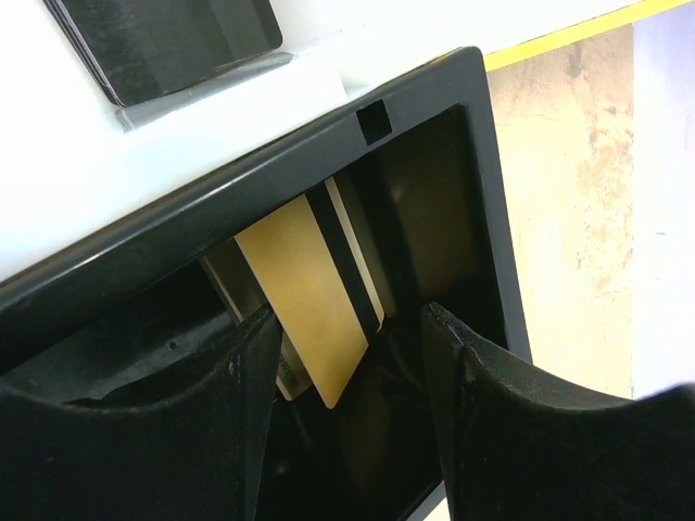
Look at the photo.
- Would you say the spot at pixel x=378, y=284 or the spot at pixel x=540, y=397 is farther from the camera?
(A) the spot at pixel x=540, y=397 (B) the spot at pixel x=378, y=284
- B
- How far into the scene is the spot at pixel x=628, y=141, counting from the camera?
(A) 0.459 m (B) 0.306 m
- B
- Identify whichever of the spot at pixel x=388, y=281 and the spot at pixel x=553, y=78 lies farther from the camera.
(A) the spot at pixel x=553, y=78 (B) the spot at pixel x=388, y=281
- A
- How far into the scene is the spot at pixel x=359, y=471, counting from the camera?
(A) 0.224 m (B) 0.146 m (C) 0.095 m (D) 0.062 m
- B
